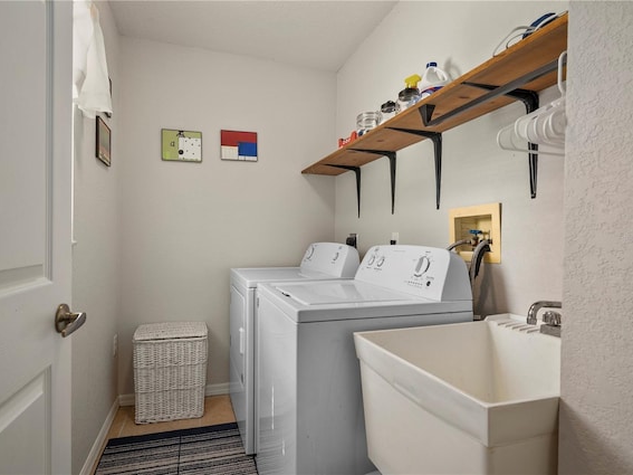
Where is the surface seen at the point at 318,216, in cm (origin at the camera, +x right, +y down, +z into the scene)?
(1, -18, 290)

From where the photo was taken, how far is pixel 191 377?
2217mm

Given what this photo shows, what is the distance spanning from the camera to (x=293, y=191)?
2816 mm

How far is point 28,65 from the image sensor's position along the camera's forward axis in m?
0.68

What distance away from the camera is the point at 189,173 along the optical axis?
8.34 feet

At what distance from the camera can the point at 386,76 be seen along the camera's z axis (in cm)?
217

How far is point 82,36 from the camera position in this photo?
4.32ft

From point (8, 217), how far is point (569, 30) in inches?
42.7

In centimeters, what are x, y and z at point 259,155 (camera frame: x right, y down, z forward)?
(-45, -64, 271)

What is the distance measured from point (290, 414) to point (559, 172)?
1.19 metres

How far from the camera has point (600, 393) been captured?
1.90ft

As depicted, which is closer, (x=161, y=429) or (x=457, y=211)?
(x=457, y=211)

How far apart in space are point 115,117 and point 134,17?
2.11 feet

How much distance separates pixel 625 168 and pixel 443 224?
1168 millimetres

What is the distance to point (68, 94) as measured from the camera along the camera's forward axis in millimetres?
882

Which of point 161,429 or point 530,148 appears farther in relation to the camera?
point 161,429

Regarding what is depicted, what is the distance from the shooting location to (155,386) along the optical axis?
7.06ft

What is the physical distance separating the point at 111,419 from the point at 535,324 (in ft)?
7.85

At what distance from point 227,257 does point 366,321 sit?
1707 mm

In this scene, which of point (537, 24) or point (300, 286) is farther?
point (300, 286)

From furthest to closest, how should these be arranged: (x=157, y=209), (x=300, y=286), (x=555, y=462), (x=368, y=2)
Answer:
(x=157, y=209), (x=368, y=2), (x=300, y=286), (x=555, y=462)

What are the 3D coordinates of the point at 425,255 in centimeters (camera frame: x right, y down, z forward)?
(44, 7, 143)

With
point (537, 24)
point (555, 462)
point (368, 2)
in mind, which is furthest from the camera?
point (368, 2)
